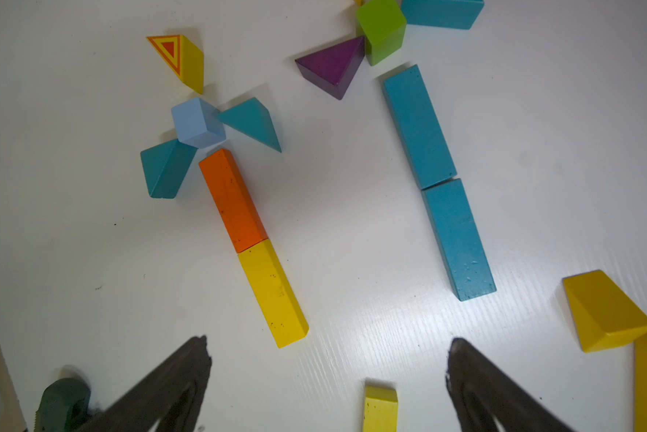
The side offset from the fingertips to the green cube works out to 0.040 m right.
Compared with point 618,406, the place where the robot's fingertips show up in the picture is higher.
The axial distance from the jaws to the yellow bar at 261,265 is 0.118 m.
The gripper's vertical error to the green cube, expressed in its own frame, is 0.128 m up.
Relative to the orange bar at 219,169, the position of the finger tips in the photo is lower.
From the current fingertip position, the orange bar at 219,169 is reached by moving 0.100 m left, 0.018 m up and 0.158 m forward.
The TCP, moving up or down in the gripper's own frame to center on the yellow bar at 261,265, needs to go 0.054 m down.
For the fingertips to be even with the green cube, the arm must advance 0.165 m.
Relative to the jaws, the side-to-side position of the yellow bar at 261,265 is 0.061 m left.
